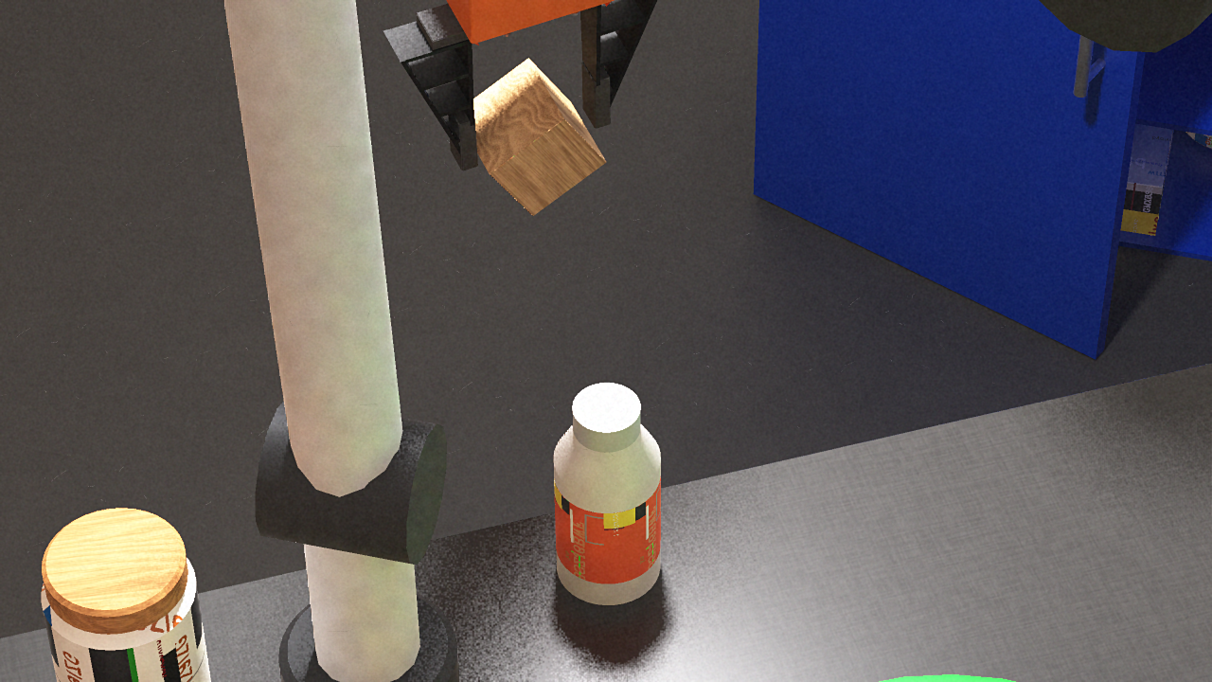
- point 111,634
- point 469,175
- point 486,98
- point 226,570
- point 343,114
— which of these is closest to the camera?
point 343,114

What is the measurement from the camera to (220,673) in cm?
150.4

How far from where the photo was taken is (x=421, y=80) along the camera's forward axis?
1.556 m

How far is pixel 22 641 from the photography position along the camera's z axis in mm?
1518

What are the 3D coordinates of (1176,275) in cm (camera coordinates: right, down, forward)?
(48.9, -5.6, 287.3)

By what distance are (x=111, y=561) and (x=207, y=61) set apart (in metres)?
1.753

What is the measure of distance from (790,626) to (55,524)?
4.189ft

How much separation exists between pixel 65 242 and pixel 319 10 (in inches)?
70.34

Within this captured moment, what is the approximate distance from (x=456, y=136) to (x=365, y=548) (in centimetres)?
28.5

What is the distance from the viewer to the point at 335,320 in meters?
1.283

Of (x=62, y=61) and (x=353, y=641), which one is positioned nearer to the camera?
(x=353, y=641)

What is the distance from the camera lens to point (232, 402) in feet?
9.112

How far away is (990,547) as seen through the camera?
1553 millimetres

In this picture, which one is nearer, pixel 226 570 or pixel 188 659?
pixel 188 659

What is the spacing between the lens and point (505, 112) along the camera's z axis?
160.8cm

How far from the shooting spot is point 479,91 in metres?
3.049

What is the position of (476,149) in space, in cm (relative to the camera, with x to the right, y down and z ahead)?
(-6.2, -9.2, 160.1)
